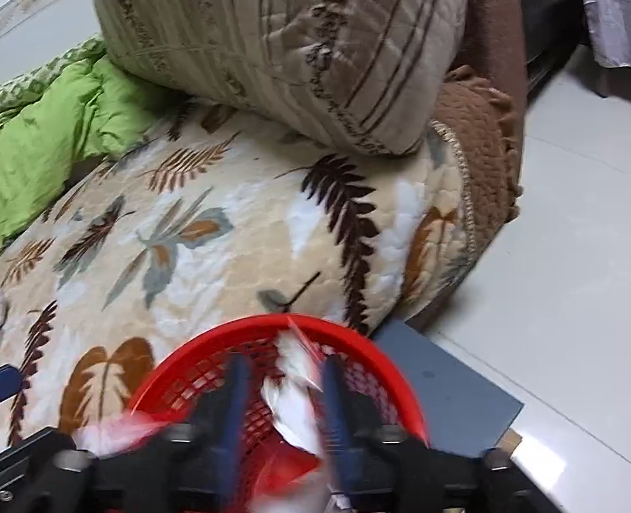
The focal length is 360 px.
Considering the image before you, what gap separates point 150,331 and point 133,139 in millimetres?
529

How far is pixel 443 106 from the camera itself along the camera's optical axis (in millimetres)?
388

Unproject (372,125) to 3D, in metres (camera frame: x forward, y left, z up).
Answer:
(0.303, -0.052, 0.116)

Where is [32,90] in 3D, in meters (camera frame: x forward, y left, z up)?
(0.651, 0.724, 0.448)

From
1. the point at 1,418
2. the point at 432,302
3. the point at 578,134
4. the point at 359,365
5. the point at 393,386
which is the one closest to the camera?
the point at 393,386

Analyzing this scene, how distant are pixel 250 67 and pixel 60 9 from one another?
3.075 feet

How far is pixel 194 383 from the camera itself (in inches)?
9.93

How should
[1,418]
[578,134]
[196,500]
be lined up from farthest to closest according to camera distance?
[578,134] > [1,418] > [196,500]

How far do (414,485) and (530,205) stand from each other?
952 mm

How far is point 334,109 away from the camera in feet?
0.970

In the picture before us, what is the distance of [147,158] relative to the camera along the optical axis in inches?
22.61

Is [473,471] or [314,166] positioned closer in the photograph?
[473,471]

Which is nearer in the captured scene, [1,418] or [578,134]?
[1,418]

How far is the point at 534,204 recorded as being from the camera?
81.7 centimetres

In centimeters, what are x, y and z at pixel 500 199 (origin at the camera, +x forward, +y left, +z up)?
(45.5, -26.0, 8.0)

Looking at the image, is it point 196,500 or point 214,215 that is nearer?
point 196,500

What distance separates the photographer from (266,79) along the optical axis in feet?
1.159

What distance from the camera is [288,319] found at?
0.244 meters

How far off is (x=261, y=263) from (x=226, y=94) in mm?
354

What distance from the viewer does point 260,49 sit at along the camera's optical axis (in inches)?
12.54

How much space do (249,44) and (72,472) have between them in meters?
0.398

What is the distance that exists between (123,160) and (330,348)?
583 mm

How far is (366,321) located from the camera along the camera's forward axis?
359 mm
